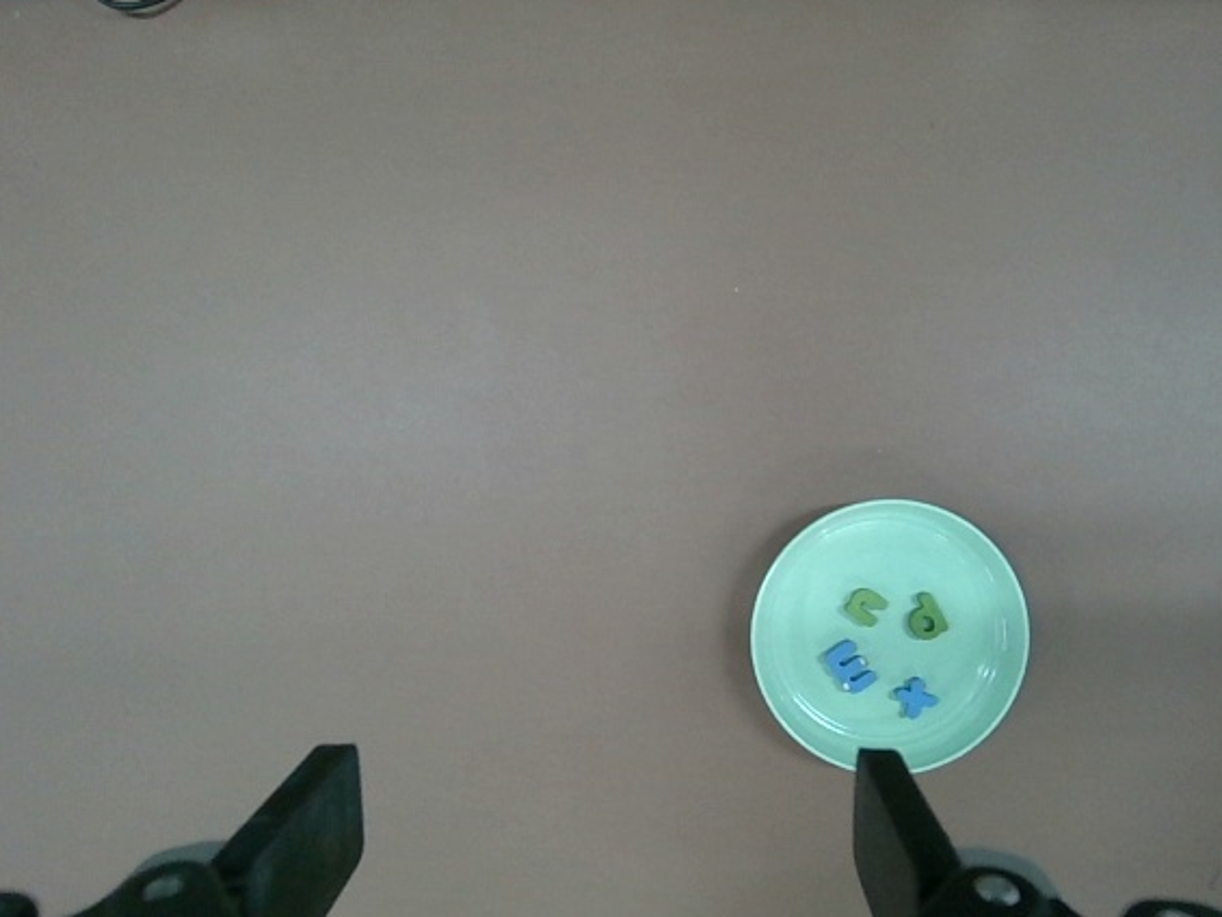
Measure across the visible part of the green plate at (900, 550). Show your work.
Actual size ≈ 19.9 cm
Opposite edges: (751, 626), (1027, 642)
Size in pixels = √((1027 − 751)² + (642 − 626)²) = 276 px
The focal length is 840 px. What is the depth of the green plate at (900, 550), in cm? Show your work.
Depth = focal length × actual size ÷ size in pixels = 840 × 19.9 ÷ 276 = 60.6 cm
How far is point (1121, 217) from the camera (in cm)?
61.6
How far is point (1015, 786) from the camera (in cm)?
62.6
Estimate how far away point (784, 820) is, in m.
0.630
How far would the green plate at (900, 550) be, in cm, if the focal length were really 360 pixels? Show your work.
Depth = focal length × actual size ÷ size in pixels = 360 × 19.9 ÷ 276 = 26.0 cm
